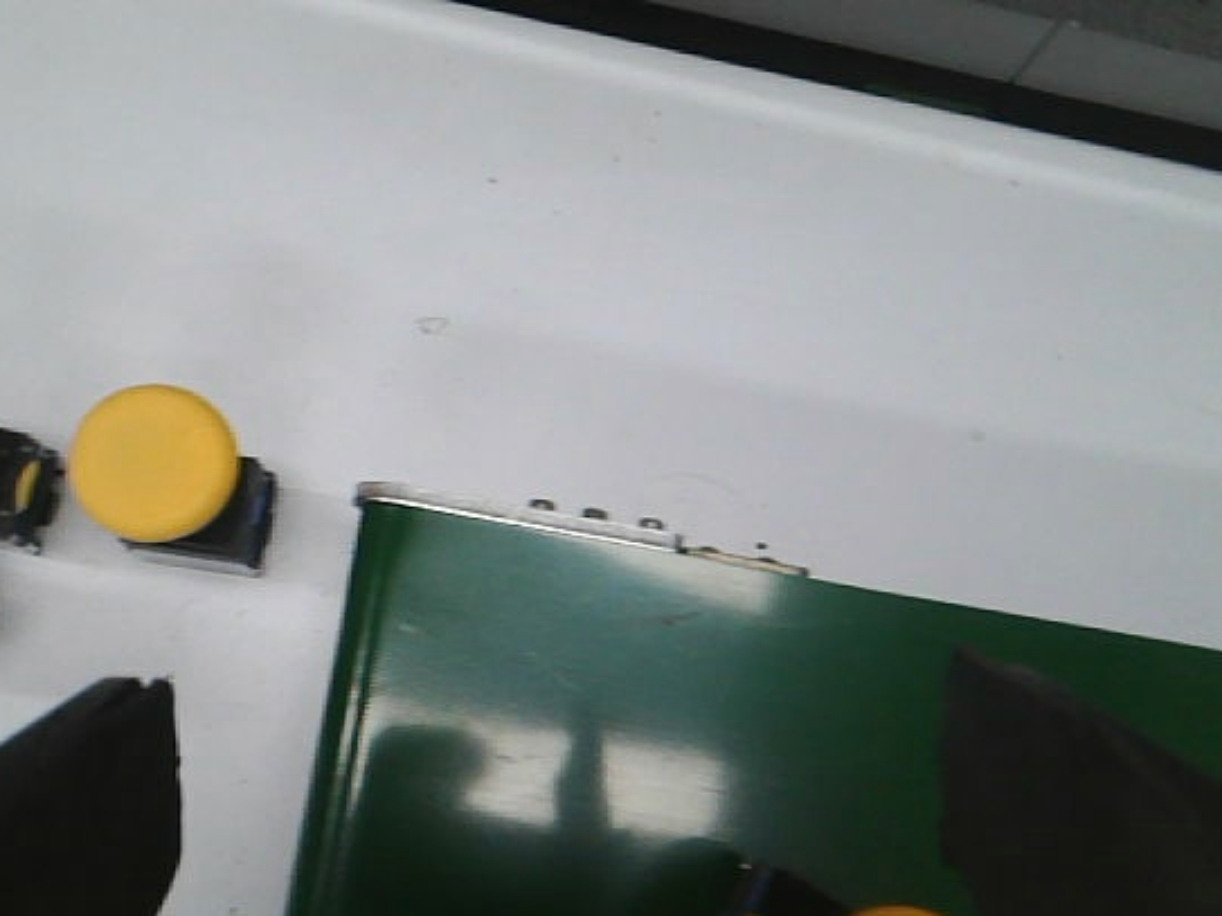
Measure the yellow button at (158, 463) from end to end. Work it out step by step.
Actual size ≈ 3.8 cm
Opposite edges: (70, 463), (237, 463)
Size in pixels = 237 - 70 = 167 px
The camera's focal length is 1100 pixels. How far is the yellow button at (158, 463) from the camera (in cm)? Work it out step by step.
Distance = focal length * actual size / size in pixels = 1100 * 3.8 / 167 = 25.0 cm
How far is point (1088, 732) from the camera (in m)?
0.084
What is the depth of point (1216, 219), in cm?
39.6
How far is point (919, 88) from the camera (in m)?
0.393
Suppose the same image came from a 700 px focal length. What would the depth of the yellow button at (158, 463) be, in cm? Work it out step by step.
Distance = focal length * actual size / size in pixels = 700 * 3.8 / 167 = 15.9 cm
